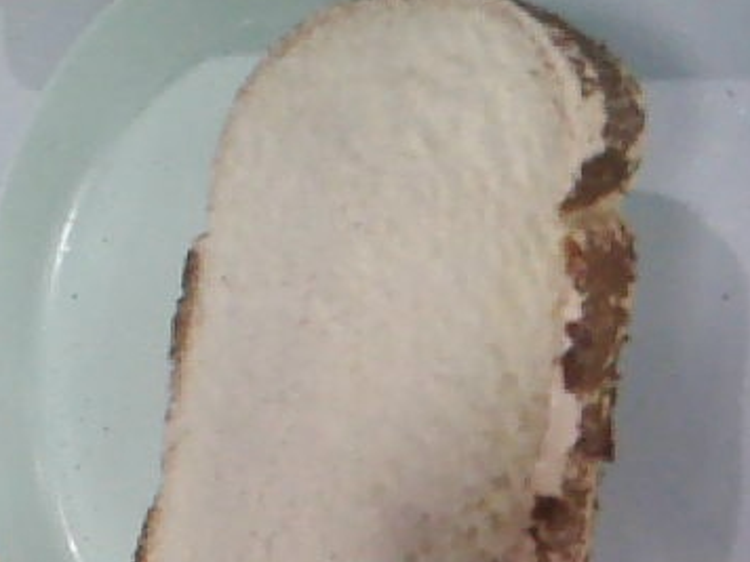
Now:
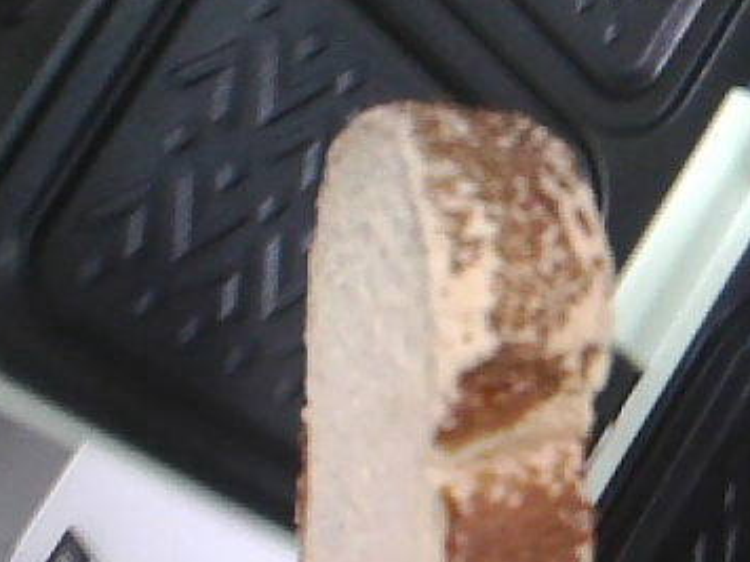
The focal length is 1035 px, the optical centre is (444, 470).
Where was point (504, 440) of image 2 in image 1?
moved
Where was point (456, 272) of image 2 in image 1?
moved
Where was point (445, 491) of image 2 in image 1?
moved
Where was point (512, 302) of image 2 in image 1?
moved
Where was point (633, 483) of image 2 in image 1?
out of view
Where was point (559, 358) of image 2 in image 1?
moved
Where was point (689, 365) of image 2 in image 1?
out of view
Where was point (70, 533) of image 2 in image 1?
out of view
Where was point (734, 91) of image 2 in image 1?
out of view
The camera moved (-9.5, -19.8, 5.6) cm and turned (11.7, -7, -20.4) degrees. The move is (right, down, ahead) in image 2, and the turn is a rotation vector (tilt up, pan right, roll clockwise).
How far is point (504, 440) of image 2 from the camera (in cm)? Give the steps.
Match in image 1: it moved, so can't triangulate
Depth by eye ≈ 10.4 cm
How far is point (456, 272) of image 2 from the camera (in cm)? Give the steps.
Match in image 1: it moved, so can't triangulate
Depth by eye ≈ 9.8 cm
